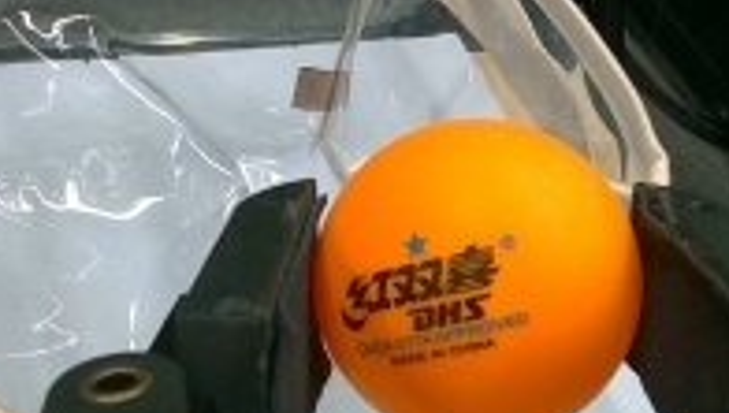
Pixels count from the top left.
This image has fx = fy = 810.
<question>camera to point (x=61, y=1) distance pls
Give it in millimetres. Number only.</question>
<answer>367</answer>
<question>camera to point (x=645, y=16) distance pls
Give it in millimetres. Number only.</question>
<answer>1539</answer>
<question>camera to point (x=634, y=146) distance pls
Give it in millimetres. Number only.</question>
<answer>215</answer>
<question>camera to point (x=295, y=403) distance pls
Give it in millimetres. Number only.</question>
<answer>82</answer>
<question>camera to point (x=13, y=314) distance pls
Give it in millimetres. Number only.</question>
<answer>357</answer>
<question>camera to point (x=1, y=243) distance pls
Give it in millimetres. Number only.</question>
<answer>374</answer>
